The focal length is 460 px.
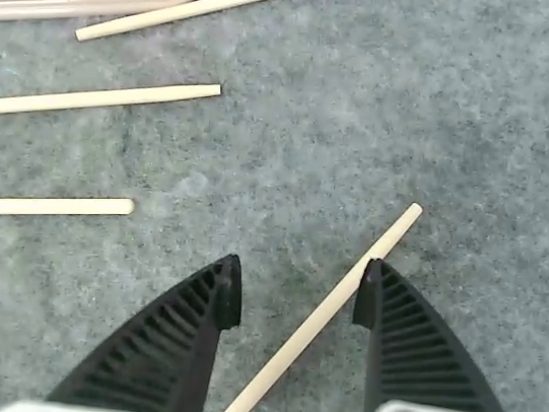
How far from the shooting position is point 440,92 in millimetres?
187

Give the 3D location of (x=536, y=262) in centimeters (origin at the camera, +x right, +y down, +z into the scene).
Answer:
(9.5, 2.0, 17.1)

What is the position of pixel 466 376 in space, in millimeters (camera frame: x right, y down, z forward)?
(36, 32, 88)

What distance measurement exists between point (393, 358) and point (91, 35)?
0.17m

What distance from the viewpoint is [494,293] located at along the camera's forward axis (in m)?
0.17

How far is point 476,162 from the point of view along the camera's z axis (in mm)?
180

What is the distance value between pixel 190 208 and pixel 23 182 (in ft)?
0.21

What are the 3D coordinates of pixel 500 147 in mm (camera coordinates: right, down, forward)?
(88, -23, 182)

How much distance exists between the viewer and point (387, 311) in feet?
0.36

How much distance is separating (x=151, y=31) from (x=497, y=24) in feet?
0.47

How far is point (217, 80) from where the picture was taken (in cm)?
18.0

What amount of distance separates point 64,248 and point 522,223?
0.17 m

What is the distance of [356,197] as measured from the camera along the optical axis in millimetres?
171

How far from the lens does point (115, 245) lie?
163mm

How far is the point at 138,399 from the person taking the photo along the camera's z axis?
0.08 m

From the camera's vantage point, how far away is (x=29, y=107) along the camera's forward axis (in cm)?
17.4

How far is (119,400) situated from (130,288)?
0.08 metres
